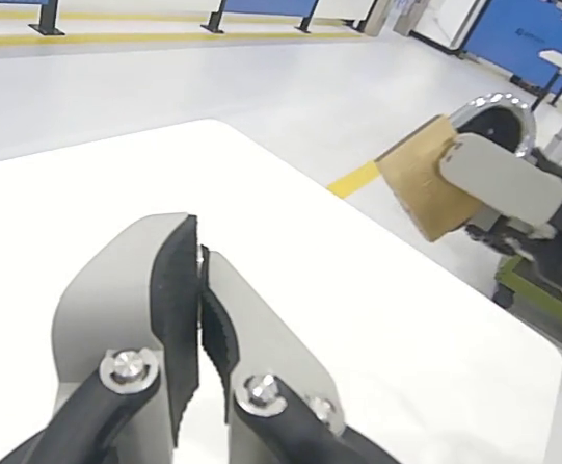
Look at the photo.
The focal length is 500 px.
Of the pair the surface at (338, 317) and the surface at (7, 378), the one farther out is the surface at (338, 317).
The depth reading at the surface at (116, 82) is 2189 mm.
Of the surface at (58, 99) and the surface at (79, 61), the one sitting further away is the surface at (79, 61).
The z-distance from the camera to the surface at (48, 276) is 405 mm.
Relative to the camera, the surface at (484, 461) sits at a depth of 453 mm.
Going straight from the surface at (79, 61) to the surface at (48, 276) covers 2109 mm.
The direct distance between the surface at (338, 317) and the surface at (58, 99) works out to 1756 mm.
